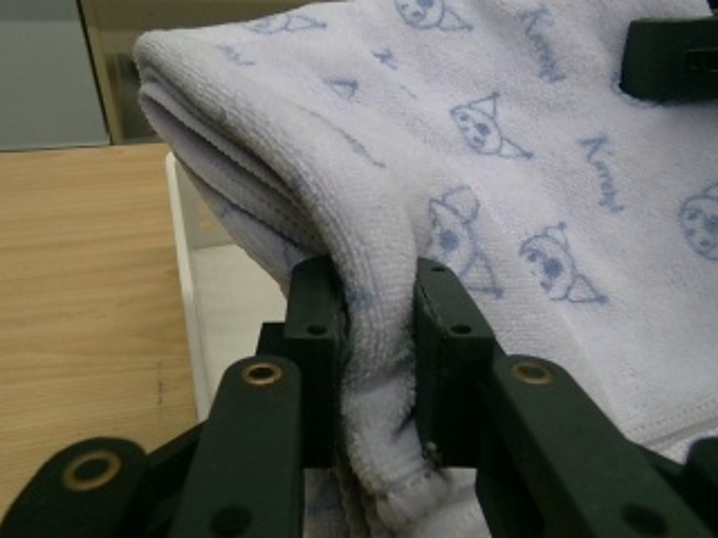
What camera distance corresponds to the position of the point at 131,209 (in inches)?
15.40

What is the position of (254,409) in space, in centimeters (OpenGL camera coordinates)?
(-1.4, -1.8, -6.2)

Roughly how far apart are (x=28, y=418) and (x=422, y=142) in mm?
259

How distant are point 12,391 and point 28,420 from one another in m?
0.024

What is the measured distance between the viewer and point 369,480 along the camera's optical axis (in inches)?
3.39

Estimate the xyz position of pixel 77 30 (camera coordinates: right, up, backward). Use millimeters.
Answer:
(-676, 575, -1110)

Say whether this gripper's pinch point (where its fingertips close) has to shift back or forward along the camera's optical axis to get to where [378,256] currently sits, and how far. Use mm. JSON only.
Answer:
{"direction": "back", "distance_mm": 21}

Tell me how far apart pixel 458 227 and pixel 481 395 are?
60 mm

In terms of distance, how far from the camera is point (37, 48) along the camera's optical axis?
1097 millimetres

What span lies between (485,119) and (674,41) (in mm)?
59

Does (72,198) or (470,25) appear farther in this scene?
(72,198)

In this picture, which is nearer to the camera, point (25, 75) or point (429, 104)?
point (429, 104)

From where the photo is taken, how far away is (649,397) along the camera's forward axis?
0.141 m

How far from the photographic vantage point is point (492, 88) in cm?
17.5

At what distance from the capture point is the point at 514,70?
17.9cm

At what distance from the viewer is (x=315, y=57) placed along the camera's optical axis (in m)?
0.147

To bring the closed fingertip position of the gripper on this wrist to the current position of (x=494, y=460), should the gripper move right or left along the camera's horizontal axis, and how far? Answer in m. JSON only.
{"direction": "right", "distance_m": 0.020}

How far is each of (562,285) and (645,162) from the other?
0.063m

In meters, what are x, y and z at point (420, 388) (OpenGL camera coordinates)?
(0.011, -0.022, -0.090)

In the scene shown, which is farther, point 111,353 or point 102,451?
point 111,353

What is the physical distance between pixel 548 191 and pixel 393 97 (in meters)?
0.059

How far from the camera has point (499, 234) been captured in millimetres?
136

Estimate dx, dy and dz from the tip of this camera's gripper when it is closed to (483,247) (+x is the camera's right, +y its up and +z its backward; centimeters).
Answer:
(3.2, 1.3, -1.8)

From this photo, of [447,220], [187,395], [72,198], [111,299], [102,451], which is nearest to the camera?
[102,451]

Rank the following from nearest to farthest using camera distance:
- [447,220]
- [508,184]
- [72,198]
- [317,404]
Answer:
[317,404] → [447,220] → [508,184] → [72,198]

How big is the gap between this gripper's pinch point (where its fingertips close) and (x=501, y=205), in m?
0.063

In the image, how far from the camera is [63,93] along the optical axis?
3.879ft
